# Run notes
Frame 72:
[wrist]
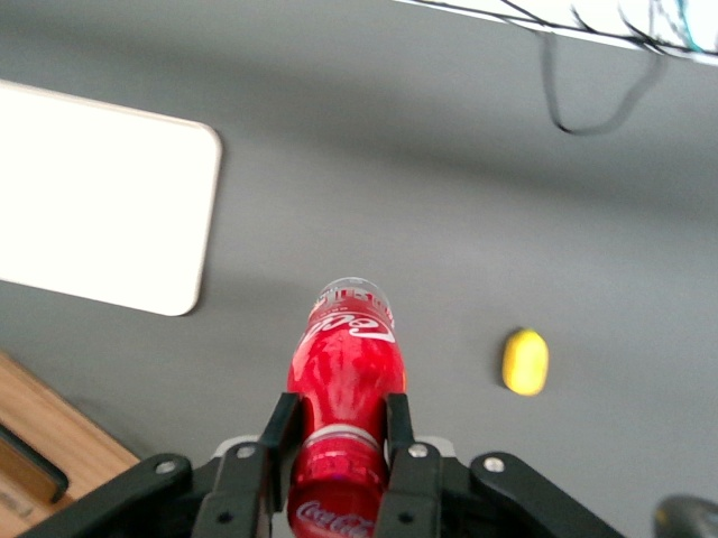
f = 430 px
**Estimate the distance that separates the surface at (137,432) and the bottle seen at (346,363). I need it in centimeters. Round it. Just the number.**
62

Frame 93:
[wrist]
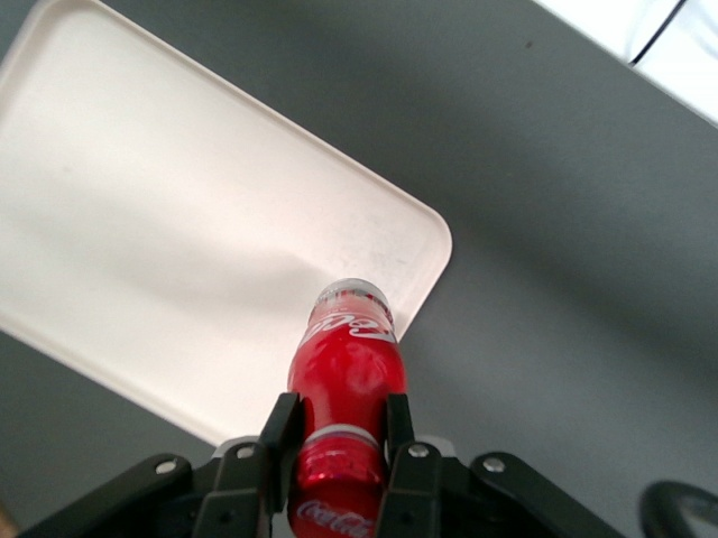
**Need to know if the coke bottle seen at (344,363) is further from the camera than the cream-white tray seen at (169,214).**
no

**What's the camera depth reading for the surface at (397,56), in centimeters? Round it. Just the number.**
36

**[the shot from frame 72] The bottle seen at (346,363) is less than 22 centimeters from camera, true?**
yes

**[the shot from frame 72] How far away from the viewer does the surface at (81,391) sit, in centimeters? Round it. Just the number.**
63

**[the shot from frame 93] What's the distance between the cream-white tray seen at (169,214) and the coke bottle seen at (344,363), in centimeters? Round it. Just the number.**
27

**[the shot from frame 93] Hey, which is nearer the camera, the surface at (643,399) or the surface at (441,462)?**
surface at (441,462)

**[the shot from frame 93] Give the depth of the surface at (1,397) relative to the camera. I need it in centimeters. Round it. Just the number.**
36

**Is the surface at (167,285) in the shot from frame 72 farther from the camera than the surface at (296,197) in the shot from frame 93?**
yes

